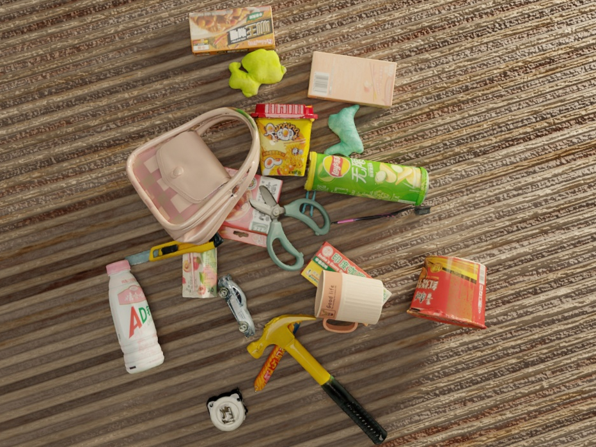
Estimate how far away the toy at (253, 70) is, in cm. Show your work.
Edge pixels: (229, 86), (279, 58)
True size: about 10.6 cm
Size in pixels = sqrt((279 - 229)^2 + (86 - 58)^2) = 57 px
Focal length: about 590 px
Depth = focal length * true size / size in pixels = 590 * 10.6 / 57 = 109.7 cm
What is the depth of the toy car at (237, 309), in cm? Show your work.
Edge pixels: (221, 277), (254, 335)
True size: about 12.1 cm
Size in pixels = sqrt((254 - 221)^2 + (335 - 277)^2) = 67 px
Depth = focal length * true size / size in pixels = 590 * 12.1 / 67 = 106.6 cm
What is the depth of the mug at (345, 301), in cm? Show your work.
Edge pixels: (314, 302), (383, 302)
True size: about 12.1 cm
Size in pixels = 383 - 314 = 69 px
Depth = focal length * true size / size in pixels = 590 * 12.1 / 69 = 103.5 cm
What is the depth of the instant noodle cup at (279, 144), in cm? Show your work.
Edge pixels: (284, 103), (284, 176)
True size: about 12.9 cm
Size in pixels = 176 - 103 = 73 px
Depth = focal length * true size / size in pixels = 590 * 12.9 / 73 = 104.3 cm
